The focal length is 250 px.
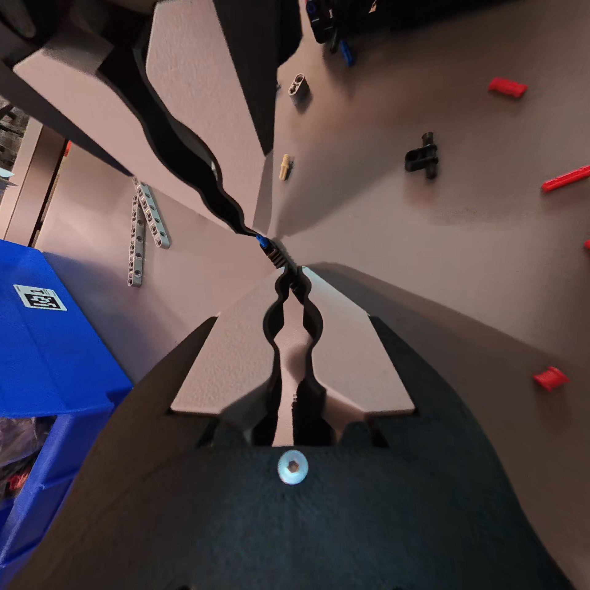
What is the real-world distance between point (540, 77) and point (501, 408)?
152mm

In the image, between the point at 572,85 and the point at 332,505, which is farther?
the point at 572,85

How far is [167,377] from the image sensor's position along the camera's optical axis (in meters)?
0.072

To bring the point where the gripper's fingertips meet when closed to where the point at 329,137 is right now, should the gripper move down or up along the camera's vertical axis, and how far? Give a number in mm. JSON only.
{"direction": "up", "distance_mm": 86}

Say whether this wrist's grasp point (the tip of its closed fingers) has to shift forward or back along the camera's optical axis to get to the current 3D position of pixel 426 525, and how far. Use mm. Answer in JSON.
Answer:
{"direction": "back", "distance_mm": 110}

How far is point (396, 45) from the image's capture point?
147 mm

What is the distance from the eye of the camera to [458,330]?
0.117m

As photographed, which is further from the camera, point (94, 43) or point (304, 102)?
point (304, 102)

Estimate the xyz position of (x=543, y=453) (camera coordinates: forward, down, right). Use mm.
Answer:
(100, 64, 100)

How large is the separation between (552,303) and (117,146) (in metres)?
0.183

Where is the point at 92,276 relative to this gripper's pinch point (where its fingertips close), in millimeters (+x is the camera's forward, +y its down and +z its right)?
(110, -4, -214)

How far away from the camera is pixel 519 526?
4.5 centimetres

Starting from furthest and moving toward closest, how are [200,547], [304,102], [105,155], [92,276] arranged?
[92,276], [304,102], [105,155], [200,547]

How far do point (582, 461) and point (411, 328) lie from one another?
0.076 metres

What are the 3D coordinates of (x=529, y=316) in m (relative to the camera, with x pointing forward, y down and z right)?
(0.107, 0.009, 0.101)

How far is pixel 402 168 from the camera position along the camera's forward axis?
5.41 inches

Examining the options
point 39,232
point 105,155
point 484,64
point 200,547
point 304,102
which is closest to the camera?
point 200,547

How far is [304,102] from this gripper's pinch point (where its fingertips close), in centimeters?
12.0

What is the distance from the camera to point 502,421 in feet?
0.348

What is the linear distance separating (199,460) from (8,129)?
418.8 cm

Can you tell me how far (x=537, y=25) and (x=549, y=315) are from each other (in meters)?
0.138

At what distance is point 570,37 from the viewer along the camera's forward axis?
112 millimetres

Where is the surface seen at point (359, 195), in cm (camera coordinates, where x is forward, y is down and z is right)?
(14.6, -5.9, 3.8)

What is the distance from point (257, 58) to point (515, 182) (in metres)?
0.123

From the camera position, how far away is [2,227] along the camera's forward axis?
39.2 centimetres

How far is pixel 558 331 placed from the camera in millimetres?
102
